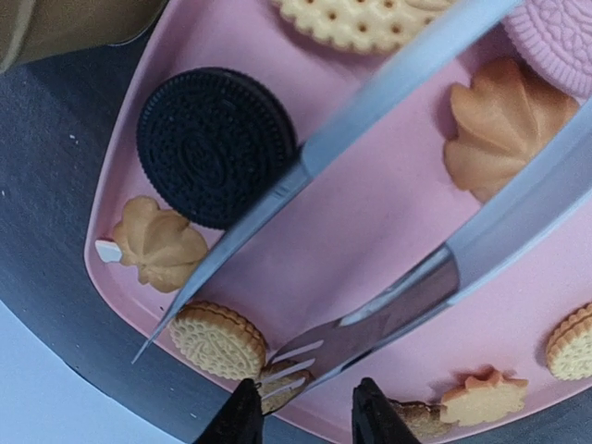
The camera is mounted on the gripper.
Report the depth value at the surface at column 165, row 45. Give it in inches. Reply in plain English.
From where the picture was taken, the surface at column 165, row 45 is about 2.6 inches away.
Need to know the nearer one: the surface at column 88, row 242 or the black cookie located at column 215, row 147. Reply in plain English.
Looking at the surface at column 88, row 242 and the black cookie located at column 215, row 147, what sits nearer the lens is the black cookie located at column 215, row 147.
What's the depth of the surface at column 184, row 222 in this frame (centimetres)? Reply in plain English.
The surface at column 184, row 222 sits 10.3 centimetres from the camera.
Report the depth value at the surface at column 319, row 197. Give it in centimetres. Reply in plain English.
Measured from the camera, the surface at column 319, row 197 is 9.0 centimetres away.
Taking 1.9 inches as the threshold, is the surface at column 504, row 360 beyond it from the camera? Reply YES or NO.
YES.
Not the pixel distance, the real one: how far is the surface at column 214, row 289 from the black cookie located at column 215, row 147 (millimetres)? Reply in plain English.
The vector from the surface at column 214, row 289 to the black cookie located at column 215, row 147 has a length of 68 millimetres.
